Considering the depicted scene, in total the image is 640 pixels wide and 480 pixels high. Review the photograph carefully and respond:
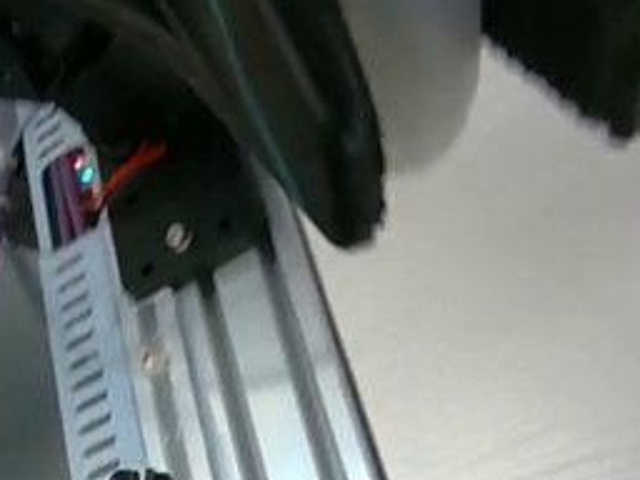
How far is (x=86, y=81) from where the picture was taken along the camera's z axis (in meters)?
0.406

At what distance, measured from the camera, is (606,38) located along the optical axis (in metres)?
0.067

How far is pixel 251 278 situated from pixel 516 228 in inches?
4.21

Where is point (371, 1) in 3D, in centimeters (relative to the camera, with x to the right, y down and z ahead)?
(0.3, -1.6, 6.9)

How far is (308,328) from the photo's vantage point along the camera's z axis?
381mm

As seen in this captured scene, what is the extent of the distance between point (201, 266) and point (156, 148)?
2.59 inches

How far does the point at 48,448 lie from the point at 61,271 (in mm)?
89

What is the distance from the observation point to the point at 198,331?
405 millimetres

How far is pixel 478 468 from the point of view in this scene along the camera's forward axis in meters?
0.328

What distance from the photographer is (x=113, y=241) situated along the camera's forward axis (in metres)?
0.436

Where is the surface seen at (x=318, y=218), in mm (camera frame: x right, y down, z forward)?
(0, -1, 68)

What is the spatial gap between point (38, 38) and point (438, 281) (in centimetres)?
17.3

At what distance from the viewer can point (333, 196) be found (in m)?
0.065

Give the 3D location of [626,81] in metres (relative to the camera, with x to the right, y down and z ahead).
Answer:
(0.019, -0.010, 0.068)

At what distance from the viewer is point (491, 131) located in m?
0.382

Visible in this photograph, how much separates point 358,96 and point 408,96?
0.013 meters

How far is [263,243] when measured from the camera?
40.8 centimetres
